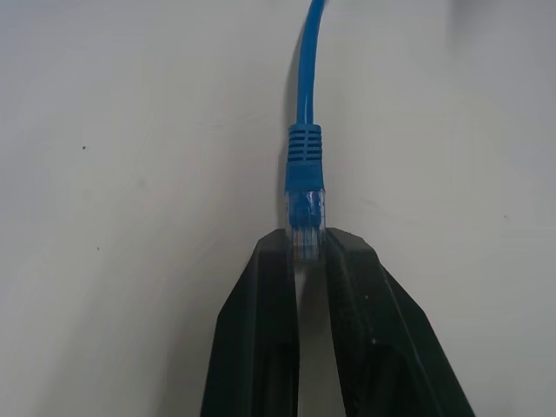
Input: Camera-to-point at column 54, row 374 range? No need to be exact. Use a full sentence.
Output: Measured from the camera, the point at column 54, row 374 is 90 mm away.
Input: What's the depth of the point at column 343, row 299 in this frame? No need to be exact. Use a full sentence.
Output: Looking through the camera, the point at column 343, row 299 is about 71 mm away.
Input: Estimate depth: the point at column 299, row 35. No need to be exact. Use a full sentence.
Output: From the viewpoint of this photo, the point at column 299, row 35 is 130 mm away.
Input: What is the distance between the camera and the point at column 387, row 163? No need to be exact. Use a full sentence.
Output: The point at column 387, row 163 lies at roughly 111 mm from the camera.
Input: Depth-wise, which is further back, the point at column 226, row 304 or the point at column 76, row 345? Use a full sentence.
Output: Of the pair the point at column 226, row 304 and the point at column 76, row 345, the one farther out is the point at column 76, row 345.
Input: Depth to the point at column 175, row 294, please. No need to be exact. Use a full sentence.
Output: From the viewpoint of this photo, the point at column 175, row 294 is 97 mm away.
